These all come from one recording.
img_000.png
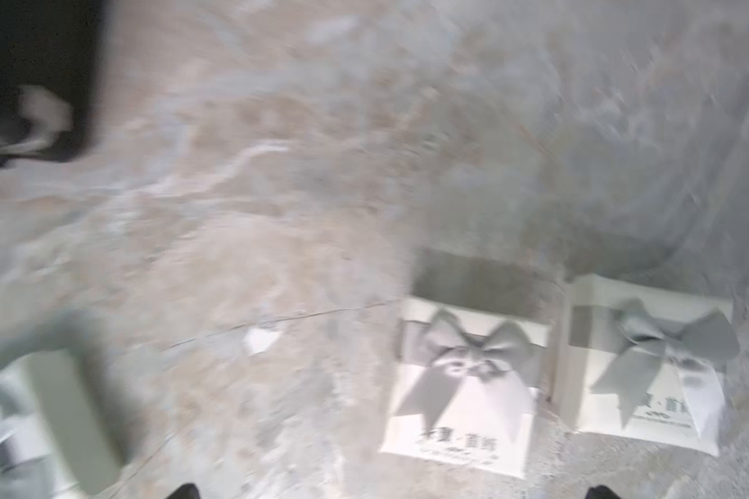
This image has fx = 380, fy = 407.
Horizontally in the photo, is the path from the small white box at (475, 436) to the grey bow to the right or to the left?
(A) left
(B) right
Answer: B
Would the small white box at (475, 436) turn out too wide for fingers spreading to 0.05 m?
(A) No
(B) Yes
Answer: B
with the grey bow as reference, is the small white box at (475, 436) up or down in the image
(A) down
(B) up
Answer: A
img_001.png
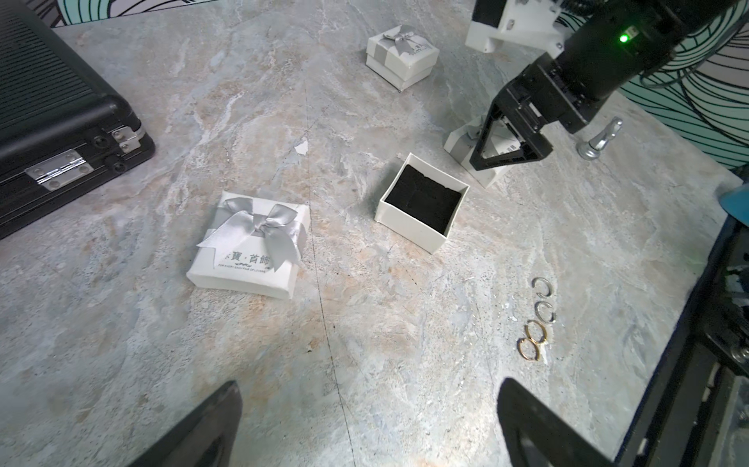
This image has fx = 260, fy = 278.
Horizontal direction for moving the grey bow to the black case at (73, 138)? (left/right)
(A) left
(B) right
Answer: A
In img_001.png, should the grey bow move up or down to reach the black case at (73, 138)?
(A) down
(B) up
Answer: B
